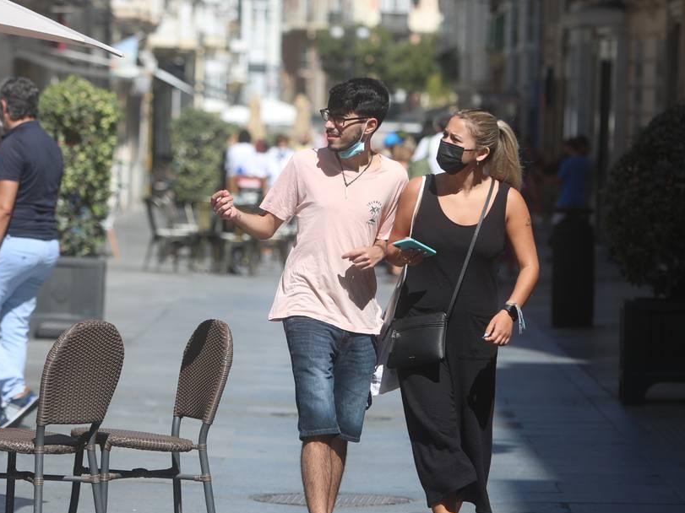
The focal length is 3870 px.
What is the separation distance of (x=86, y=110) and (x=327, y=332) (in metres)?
19.7

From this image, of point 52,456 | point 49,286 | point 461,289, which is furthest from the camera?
point 49,286

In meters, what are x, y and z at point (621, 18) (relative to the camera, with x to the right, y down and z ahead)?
(4.89, -4.19, 67.78)

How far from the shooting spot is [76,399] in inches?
580

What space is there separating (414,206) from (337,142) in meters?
0.39

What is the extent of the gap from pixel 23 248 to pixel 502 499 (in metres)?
4.12

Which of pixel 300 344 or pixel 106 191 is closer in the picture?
pixel 300 344

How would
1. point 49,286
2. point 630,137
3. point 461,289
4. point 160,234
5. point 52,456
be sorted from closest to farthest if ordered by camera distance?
point 461,289 → point 52,456 → point 49,286 → point 160,234 → point 630,137

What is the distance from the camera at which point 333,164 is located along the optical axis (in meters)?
15.2

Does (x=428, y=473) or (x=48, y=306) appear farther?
(x=48, y=306)

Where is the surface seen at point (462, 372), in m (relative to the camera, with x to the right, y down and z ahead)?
(0.47, 0.45, 15.00)

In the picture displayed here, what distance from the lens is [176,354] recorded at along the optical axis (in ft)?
102

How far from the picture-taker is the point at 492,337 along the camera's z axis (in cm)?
1461

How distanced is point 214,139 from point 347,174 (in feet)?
163

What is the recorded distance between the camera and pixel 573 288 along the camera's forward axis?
1450 inches

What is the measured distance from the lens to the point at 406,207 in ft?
49.3

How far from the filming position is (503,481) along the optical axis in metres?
20.0

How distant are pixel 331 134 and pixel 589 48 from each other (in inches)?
2561

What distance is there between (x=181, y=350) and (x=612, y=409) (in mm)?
6779

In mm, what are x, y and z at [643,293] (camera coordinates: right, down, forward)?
(3434, 420, 44120)

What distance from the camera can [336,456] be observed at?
1519 centimetres

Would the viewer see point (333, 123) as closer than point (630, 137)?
Yes

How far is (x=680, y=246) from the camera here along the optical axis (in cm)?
2507
